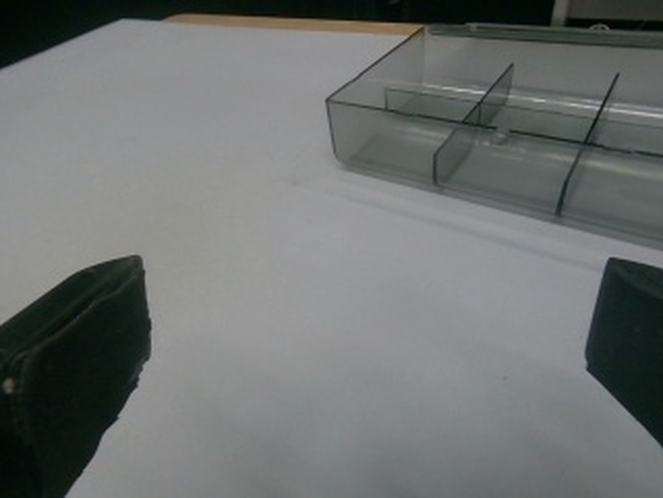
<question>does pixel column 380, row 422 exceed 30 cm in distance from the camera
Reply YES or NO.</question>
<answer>NO</answer>
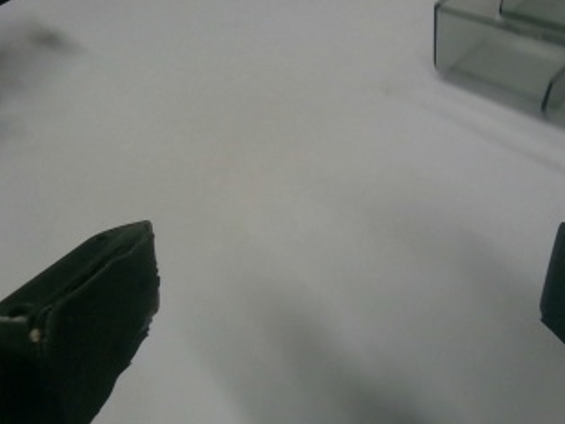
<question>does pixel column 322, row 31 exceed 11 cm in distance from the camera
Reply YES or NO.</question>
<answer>YES</answer>
